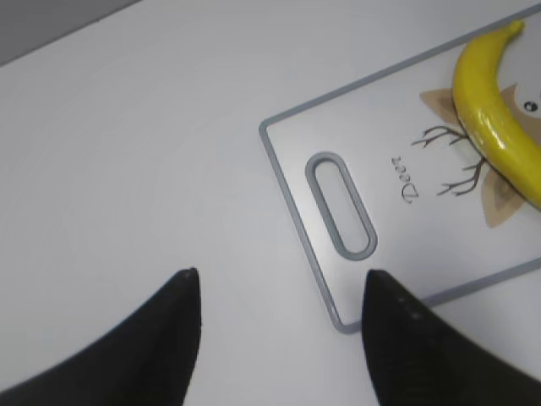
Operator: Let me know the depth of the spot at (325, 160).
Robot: 40.8 cm.
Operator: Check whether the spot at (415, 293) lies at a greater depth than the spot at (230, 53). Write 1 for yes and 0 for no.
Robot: 0
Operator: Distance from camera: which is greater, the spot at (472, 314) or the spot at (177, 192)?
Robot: The spot at (177, 192).
